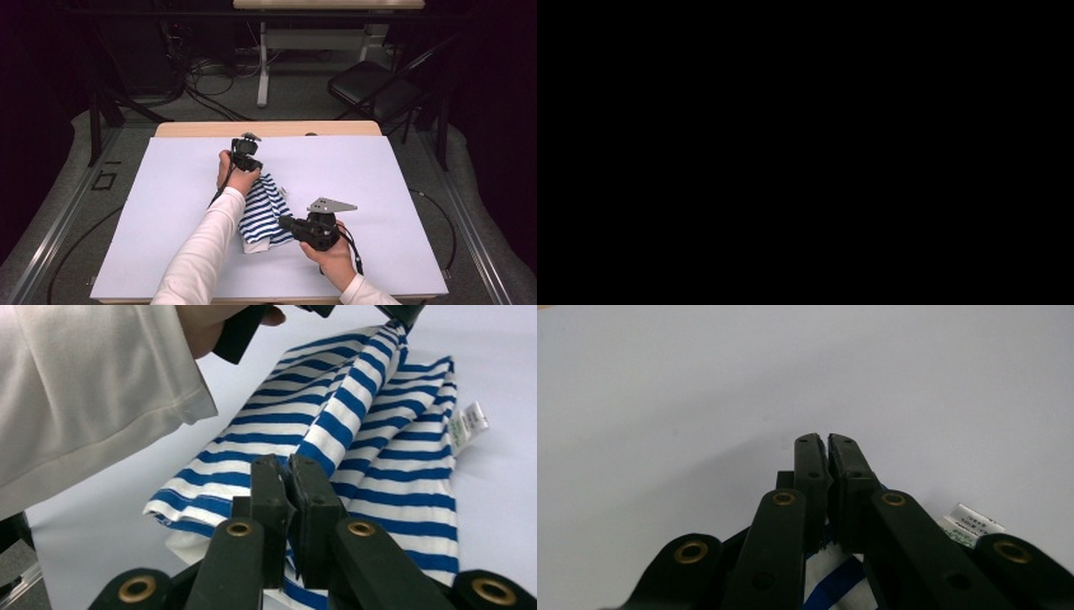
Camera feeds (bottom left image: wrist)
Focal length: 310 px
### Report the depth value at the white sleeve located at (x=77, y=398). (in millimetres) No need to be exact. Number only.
150

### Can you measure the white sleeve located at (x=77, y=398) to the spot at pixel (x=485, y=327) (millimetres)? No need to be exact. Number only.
328

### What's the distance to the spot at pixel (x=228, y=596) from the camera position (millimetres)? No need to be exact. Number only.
52

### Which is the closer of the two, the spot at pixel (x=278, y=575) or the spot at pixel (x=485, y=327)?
spot at pixel (x=278, y=575)

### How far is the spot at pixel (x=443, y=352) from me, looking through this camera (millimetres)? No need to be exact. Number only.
276

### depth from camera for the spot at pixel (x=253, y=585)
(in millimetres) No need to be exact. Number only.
55

